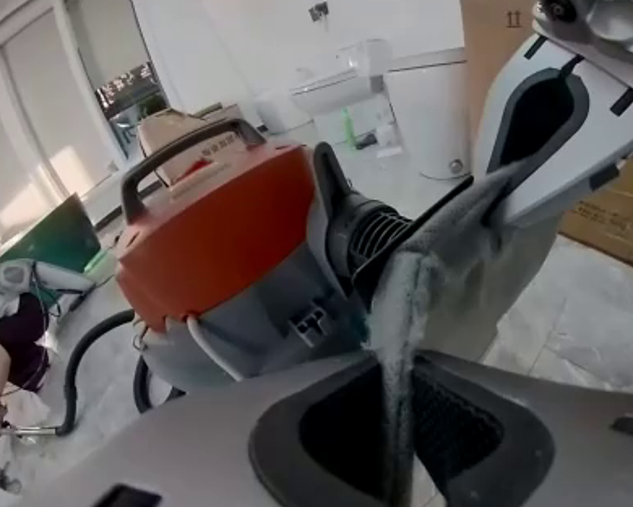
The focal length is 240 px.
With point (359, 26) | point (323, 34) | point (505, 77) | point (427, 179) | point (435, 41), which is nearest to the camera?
point (505, 77)

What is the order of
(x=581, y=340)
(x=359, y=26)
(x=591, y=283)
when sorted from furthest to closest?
(x=359, y=26)
(x=591, y=283)
(x=581, y=340)

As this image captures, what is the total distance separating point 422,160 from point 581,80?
901 millimetres

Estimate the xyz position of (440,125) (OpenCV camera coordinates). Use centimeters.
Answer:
(39.6, -43.2, 67.7)

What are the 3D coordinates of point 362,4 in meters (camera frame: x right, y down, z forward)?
(0.212, -1.893, 1.323)

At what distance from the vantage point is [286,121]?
2.52m

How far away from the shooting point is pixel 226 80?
2.60 m

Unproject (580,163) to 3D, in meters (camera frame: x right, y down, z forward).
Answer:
(0.105, -0.036, 0.058)

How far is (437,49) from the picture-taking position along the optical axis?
1.12m

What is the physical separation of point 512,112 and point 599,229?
61.6 cm

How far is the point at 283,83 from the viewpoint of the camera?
7.736ft

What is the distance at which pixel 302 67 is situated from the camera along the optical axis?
97.31 inches

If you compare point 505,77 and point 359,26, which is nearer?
point 505,77

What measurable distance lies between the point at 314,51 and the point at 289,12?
58.7 centimetres

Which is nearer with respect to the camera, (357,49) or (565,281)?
(565,281)

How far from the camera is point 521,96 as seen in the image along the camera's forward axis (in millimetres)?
81

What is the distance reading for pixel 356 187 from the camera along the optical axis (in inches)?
41.65

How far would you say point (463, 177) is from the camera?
80.0 cm

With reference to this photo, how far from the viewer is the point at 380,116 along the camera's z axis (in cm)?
156.5

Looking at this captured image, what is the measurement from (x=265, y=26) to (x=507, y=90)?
11.784ft

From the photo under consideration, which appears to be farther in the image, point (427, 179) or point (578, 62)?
point (427, 179)

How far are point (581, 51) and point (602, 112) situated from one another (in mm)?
35

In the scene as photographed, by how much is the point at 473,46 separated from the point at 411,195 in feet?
1.83
